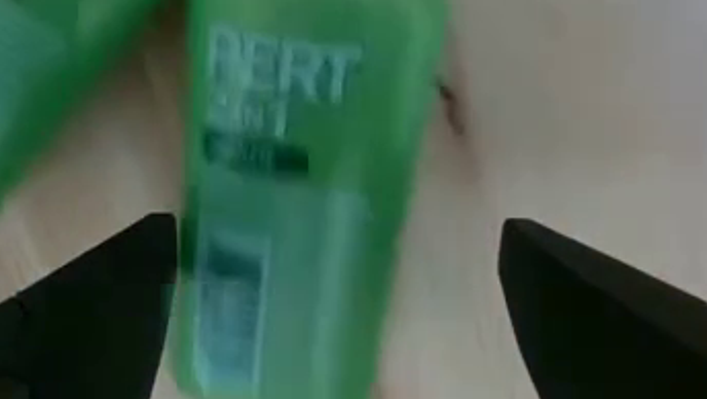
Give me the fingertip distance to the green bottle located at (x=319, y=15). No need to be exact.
4 cm
